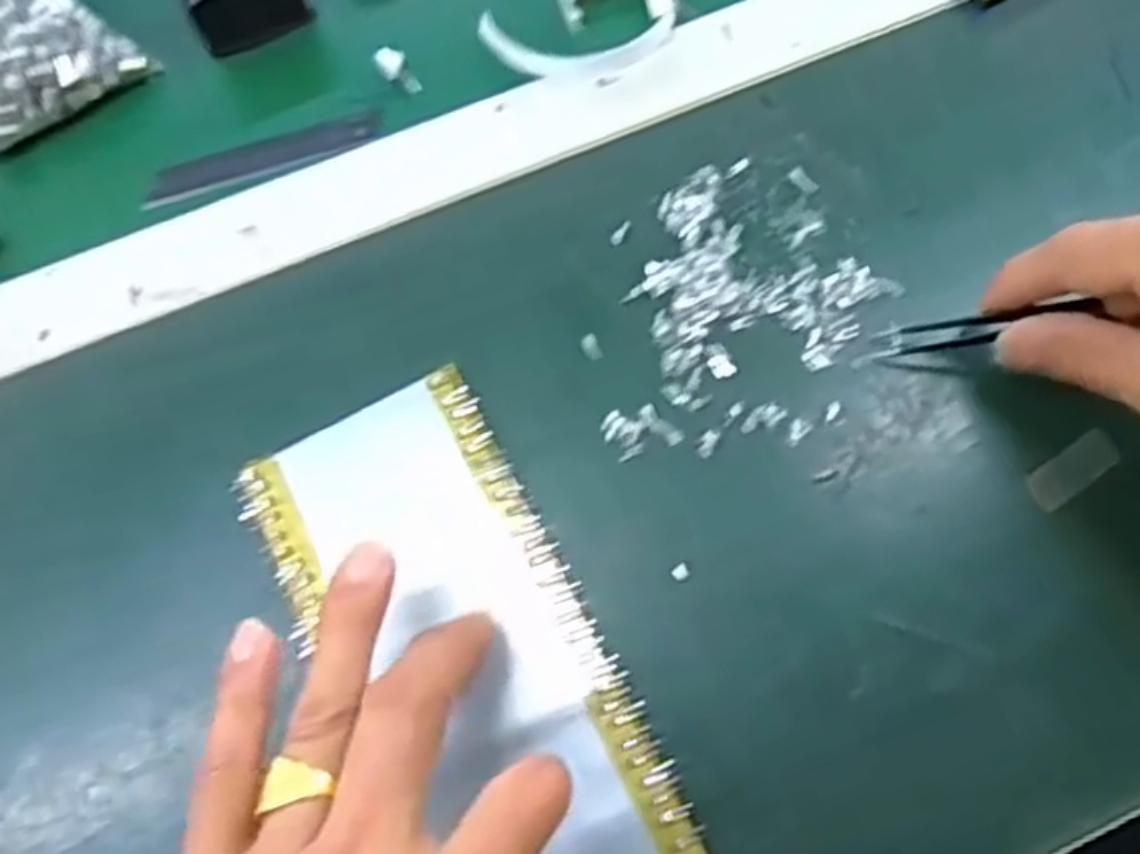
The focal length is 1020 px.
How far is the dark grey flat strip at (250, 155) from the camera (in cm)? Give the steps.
Opposite edges: (146, 195), (380, 128)
Physical size ≈ 10.1 cm
Size in pixels = √((380 - 146)² + (195 - 128)²) = 243 px
Distance = focal length · physical size / size in pixels = 1020 · 10.1 / 243 = 42.4 cm
